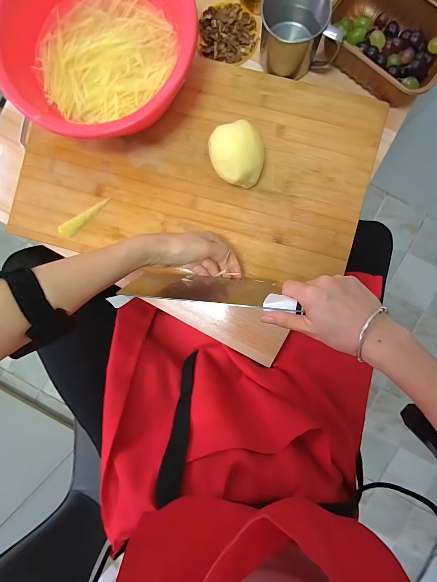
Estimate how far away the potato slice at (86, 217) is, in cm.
43.3
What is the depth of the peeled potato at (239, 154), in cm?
39.9
